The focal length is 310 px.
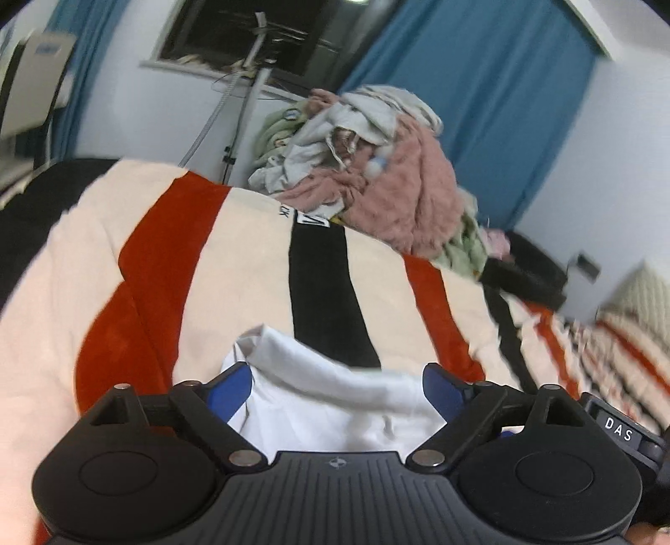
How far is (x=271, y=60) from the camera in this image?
889 mm

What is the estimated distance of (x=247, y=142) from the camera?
1222mm

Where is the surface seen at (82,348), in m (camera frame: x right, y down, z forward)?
(-0.186, 0.039, 0.165)

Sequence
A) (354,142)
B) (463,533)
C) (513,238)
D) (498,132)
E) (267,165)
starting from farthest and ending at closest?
(513,238) > (498,132) > (267,165) > (354,142) > (463,533)

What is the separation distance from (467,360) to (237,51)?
1633 millimetres

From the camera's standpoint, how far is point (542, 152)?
1544mm

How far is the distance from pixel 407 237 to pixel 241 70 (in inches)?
36.20

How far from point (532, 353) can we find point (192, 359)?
60.8cm

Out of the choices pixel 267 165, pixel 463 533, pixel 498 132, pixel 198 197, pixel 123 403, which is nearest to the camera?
pixel 463 533

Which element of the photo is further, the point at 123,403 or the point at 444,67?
the point at 444,67

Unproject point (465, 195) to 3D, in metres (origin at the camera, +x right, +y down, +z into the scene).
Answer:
(0.669, -0.519, 1.504)

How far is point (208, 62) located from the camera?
3.651 ft

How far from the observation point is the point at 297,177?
102.7 centimetres

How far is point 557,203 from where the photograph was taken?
1555 millimetres

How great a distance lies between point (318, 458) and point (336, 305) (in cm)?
30.1

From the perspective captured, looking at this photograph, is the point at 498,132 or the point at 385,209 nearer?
the point at 385,209

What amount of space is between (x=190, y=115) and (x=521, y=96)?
5.889 feet

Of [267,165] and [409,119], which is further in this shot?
[267,165]

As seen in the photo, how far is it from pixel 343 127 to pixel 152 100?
38.85 inches

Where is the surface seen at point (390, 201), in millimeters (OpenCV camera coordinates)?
(164, -295, 960)

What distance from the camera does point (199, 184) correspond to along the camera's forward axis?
0.42 metres

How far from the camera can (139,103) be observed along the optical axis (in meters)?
1.06

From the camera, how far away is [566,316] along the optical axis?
1.39 m
